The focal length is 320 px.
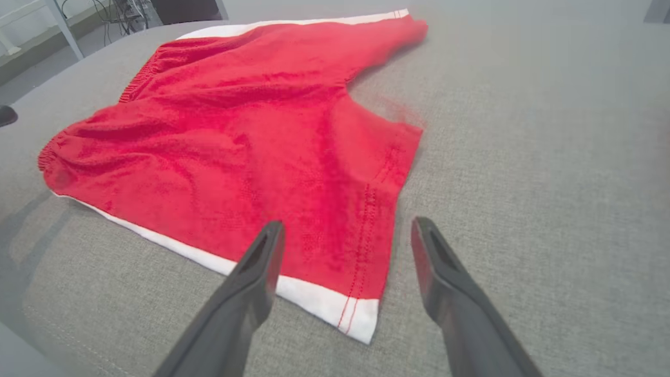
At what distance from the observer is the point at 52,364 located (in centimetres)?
20.3

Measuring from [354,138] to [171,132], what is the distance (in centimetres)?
16.5

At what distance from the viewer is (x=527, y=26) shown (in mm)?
328

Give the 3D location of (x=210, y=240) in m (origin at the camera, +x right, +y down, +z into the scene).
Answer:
(-0.083, 0.035, 0.211)

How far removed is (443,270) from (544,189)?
143 millimetres

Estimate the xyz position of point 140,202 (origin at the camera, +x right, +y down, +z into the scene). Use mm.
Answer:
(-147, 10, 242)

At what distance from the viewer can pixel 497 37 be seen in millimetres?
320

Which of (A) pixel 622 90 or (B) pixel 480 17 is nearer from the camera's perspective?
(A) pixel 622 90

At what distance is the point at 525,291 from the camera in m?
0.153

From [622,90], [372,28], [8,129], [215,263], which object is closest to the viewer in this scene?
[215,263]

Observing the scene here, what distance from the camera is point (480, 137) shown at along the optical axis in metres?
0.221

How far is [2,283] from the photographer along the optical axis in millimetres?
250

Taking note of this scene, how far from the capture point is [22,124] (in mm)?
402

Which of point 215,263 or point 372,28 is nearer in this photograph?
point 215,263

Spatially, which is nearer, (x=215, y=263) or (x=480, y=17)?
(x=215, y=263)

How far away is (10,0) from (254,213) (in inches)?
101.03

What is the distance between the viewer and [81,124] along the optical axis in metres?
0.275

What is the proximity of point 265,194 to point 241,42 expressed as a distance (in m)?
0.233

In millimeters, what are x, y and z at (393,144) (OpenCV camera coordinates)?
(40, -30, 218)

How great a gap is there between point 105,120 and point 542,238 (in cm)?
34.6

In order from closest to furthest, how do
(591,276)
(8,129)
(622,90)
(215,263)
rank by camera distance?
(591,276), (215,263), (622,90), (8,129)

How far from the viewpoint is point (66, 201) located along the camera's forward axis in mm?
279

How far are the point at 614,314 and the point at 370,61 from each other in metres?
0.256
